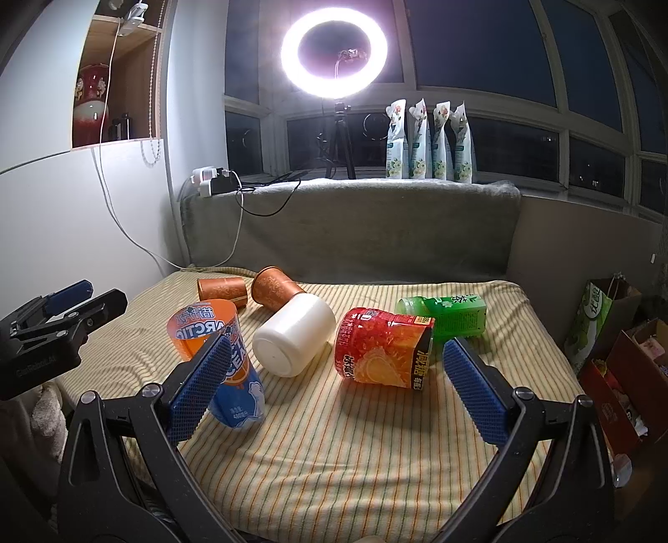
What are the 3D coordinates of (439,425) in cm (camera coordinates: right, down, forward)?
(10.1, 15.9, 20.2)

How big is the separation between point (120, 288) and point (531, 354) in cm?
83.2

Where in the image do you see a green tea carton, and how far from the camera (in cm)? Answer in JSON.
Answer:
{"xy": [451, 318], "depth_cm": 29.9}

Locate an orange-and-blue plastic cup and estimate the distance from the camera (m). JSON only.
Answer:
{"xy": [241, 394], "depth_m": 0.201}

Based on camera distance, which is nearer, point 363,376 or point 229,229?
point 363,376

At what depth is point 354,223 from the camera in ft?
1.75

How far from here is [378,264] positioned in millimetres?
551

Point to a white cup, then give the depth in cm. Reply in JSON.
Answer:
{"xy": [294, 336], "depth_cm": 27.1}

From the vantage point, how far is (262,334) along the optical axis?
0.27 metres

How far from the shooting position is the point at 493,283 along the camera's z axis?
0.43 metres

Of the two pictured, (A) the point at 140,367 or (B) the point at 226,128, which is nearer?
(A) the point at 140,367

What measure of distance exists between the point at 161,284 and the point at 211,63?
31.42 inches

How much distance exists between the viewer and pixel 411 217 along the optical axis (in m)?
0.50

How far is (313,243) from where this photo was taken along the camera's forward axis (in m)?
0.57

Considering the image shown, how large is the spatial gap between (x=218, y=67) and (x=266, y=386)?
1052mm

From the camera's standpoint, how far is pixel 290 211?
55.0 cm

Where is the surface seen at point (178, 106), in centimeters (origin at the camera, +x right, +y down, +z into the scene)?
(-48.5, -48.5, 57.1)

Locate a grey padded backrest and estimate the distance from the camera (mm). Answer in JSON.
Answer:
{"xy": [355, 230], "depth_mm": 536}

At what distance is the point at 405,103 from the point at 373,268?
0.42m

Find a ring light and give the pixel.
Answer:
[334, 50]

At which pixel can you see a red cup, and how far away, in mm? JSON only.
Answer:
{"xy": [382, 355], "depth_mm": 231}

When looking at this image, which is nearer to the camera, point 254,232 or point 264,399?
point 264,399

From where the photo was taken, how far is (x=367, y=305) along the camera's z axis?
43.5 centimetres
